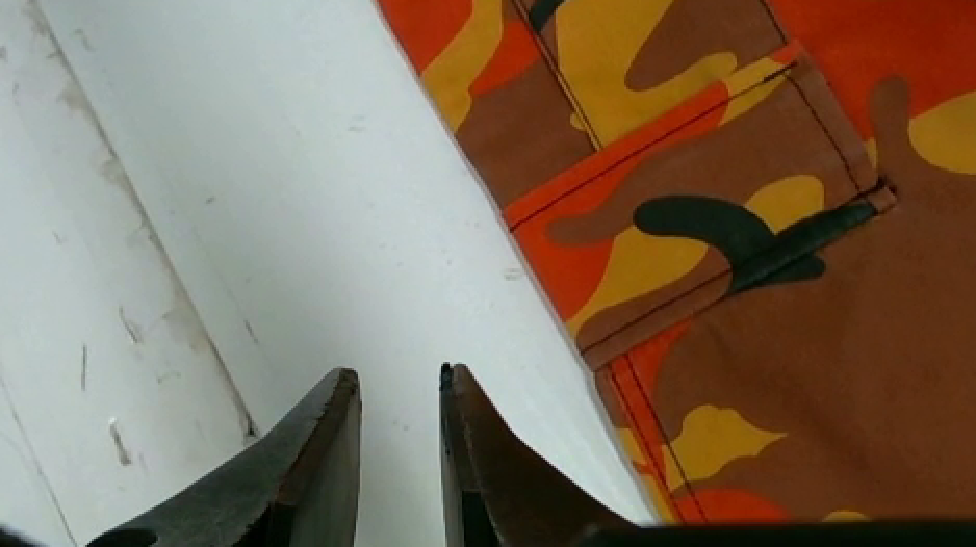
<question>Work out how far left or right the cloth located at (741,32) is from the claw.</question>
<answer>right 11.0 cm</answer>
<question>Report the distance the cloth lies ahead of the fingertips along the gripper's heading.</question>
<answer>approx. 15.7 cm</answer>
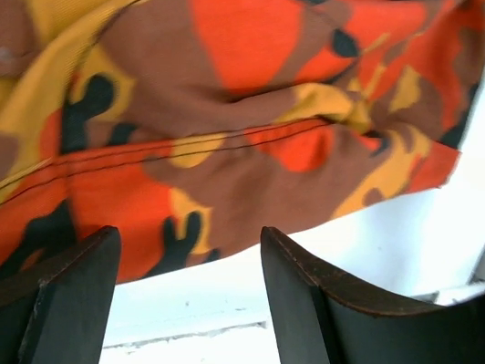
<question>Report the distance the cloth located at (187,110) lies ahead of the fingertips along the gripper's heading.</question>
<answer>approx. 5.9 cm</answer>
